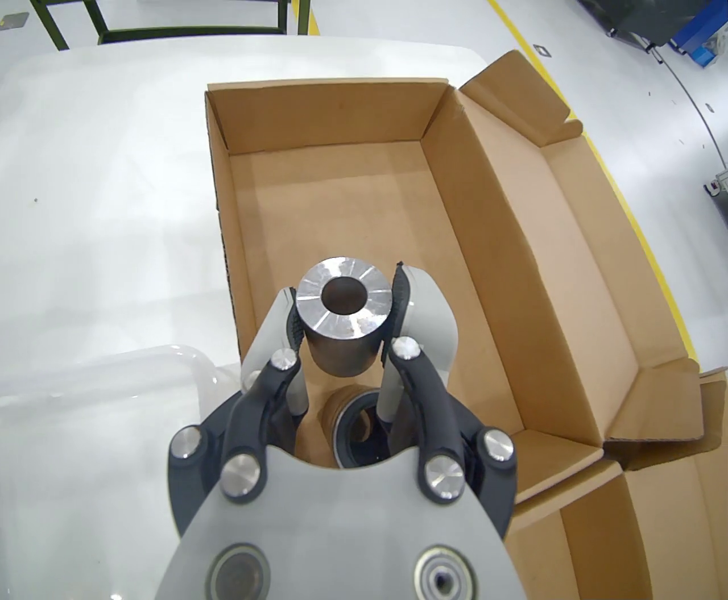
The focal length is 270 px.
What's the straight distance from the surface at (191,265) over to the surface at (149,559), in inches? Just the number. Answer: 8.2
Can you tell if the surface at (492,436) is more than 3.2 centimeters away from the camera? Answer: yes
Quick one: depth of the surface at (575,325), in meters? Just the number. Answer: 0.197
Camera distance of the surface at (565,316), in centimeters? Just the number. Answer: 19.3
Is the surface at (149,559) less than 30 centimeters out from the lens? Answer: yes
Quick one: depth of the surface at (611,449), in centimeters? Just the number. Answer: 16.6
